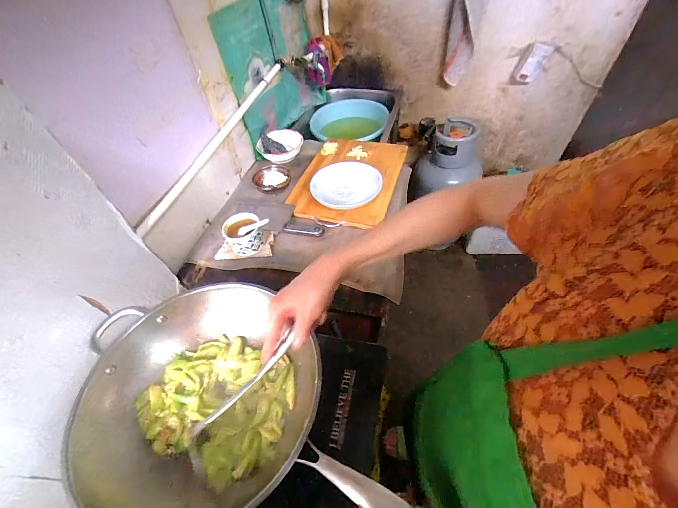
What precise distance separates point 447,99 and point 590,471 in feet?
4.73

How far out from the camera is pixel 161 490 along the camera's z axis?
0.40 meters

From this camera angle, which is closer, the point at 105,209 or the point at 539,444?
the point at 539,444

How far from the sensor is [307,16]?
1.07m

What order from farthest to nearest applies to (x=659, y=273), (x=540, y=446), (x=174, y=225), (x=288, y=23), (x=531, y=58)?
(x=531, y=58)
(x=288, y=23)
(x=174, y=225)
(x=540, y=446)
(x=659, y=273)

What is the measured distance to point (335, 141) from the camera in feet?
3.25

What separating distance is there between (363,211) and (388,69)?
832mm

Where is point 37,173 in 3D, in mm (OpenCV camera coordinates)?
(-436, -117, 432)

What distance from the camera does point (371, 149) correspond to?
3.154ft

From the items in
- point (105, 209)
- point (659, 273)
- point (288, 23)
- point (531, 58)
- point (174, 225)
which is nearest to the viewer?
point (659, 273)

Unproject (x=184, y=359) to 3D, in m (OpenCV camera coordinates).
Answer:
(-0.280, 0.191, 0.542)

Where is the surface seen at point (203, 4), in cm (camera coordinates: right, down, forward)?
(-31.6, -58.2, 69.6)

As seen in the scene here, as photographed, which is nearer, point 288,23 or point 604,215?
point 604,215

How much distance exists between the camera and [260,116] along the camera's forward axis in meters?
0.99

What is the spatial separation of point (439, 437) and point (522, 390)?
22.6 centimetres

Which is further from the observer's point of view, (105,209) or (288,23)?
(288,23)

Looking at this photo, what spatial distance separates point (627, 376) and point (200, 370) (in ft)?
1.82

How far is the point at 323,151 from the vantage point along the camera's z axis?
96.9 centimetres

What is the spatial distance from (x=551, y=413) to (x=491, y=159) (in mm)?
1564

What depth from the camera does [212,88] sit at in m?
0.76

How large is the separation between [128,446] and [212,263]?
39.6cm

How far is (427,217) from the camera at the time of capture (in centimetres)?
36.9

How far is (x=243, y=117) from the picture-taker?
0.90 meters
